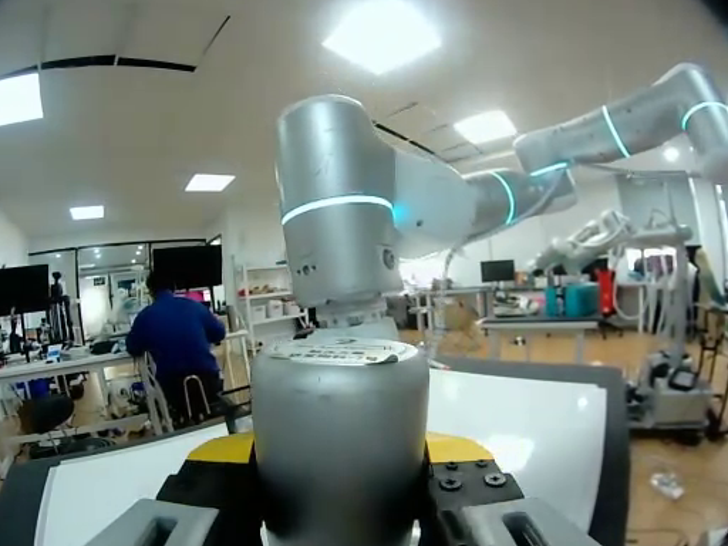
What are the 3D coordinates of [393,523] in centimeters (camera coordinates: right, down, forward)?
(1.0, 7.1, 6.3)

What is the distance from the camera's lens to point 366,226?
227 mm

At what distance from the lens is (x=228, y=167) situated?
3.339 m

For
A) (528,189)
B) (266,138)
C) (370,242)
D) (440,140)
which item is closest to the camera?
(370,242)

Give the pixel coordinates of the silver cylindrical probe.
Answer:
(339,381)

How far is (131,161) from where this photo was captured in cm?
245.2

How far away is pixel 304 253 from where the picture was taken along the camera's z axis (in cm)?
22.8

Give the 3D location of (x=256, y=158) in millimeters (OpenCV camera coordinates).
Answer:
(-1260, -1409, 3285)

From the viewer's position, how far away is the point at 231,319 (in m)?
2.082

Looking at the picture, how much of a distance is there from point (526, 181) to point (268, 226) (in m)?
5.332

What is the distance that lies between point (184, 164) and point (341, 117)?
3626mm

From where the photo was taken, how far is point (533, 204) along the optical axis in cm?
34.9

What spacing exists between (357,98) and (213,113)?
1.285 metres

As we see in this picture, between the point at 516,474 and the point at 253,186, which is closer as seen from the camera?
the point at 516,474

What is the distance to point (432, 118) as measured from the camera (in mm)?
2811

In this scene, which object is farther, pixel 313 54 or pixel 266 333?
pixel 266 333

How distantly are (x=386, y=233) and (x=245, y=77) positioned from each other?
7.767 ft

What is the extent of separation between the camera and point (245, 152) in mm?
3090
